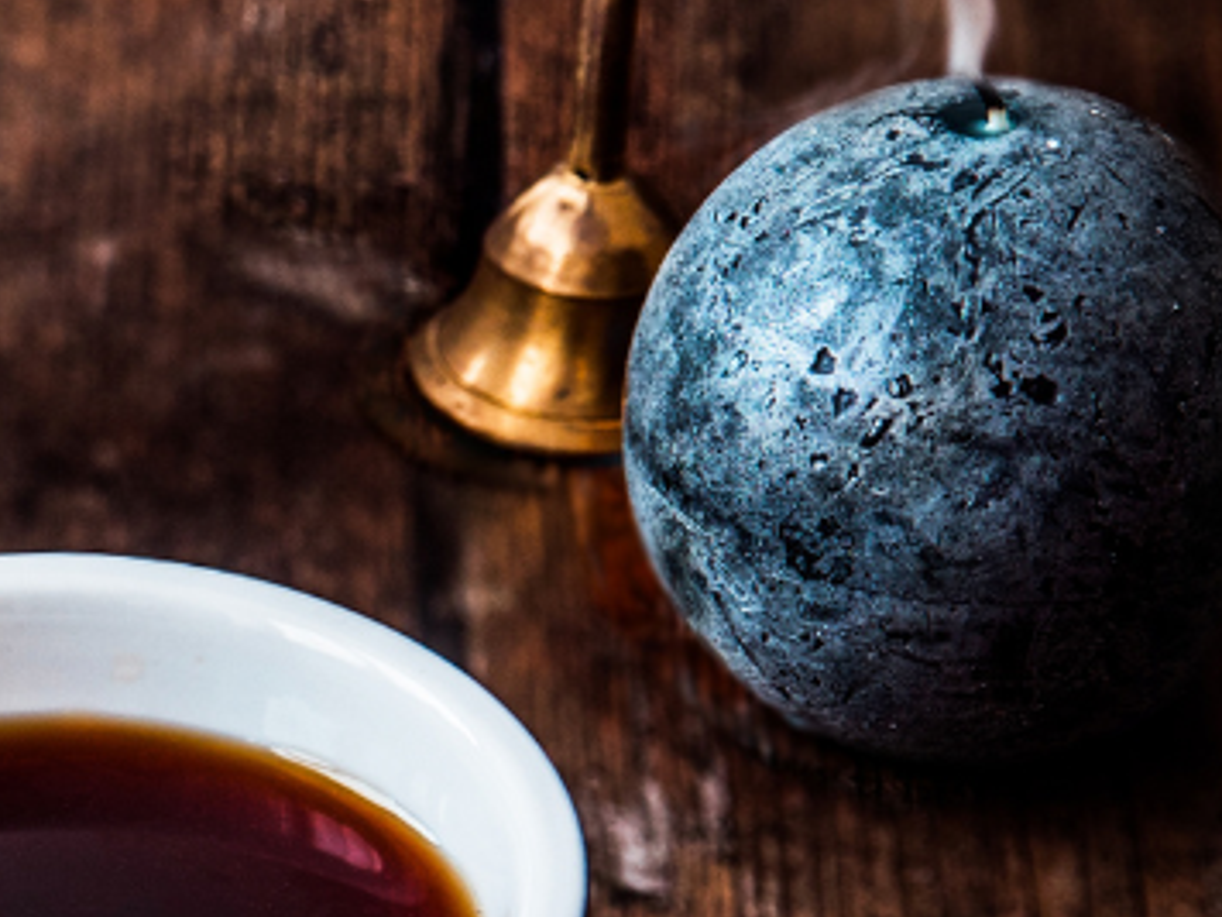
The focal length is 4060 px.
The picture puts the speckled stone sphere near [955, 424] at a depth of 45.6 centimetres.
